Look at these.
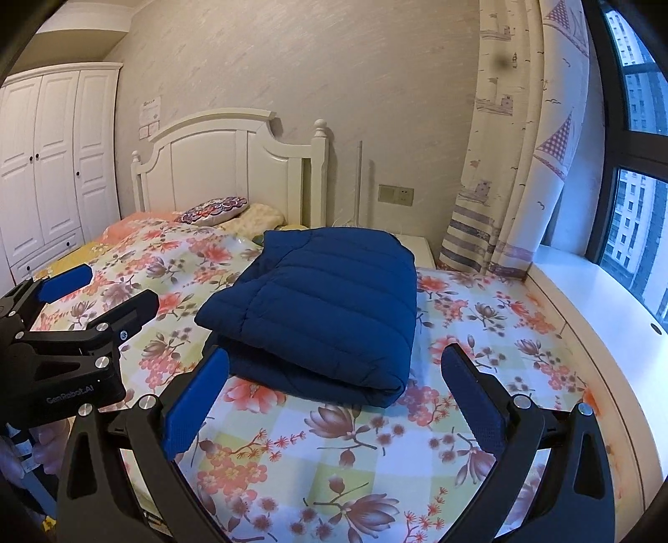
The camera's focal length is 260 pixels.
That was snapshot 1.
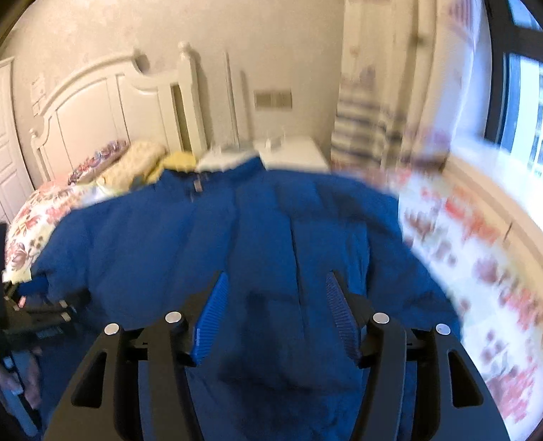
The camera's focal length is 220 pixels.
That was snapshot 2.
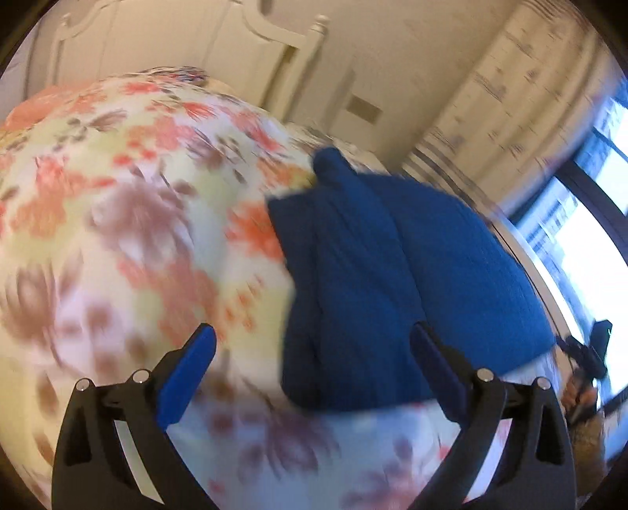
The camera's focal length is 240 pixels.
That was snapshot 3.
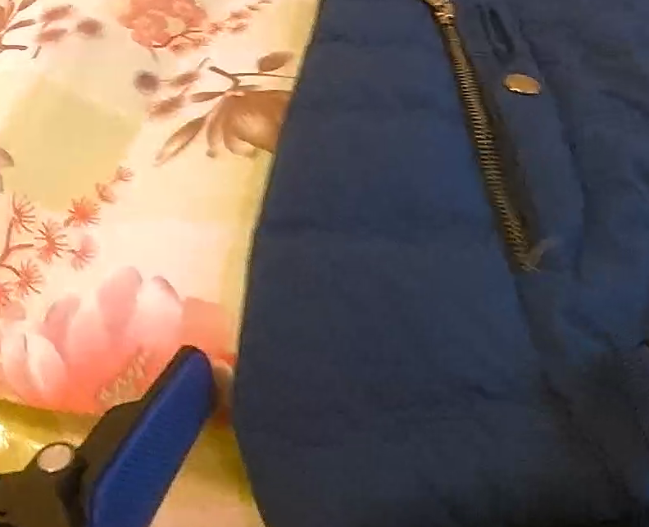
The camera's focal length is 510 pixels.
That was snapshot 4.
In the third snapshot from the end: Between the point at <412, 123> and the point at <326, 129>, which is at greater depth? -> point at <326, 129>
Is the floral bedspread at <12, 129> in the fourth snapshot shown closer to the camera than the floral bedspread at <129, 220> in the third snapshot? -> No
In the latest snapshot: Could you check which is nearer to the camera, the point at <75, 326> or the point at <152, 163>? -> point at <75, 326>
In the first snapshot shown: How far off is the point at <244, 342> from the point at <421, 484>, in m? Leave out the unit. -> 0.251
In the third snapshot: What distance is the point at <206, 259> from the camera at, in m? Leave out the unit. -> 0.188
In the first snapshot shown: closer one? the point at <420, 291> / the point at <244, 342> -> point at <244, 342>
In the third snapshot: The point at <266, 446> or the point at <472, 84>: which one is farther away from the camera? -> point at <472, 84>
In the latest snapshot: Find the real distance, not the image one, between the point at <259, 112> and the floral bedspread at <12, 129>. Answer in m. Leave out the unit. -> 0.110
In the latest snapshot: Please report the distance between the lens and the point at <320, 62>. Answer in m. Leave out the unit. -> 0.185
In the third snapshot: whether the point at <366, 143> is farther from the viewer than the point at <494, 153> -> Yes
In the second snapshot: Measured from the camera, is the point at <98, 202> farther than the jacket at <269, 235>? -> Yes
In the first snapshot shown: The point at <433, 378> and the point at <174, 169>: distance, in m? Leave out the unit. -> 1.812
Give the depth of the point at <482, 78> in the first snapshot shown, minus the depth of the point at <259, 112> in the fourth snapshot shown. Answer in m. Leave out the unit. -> 0.477
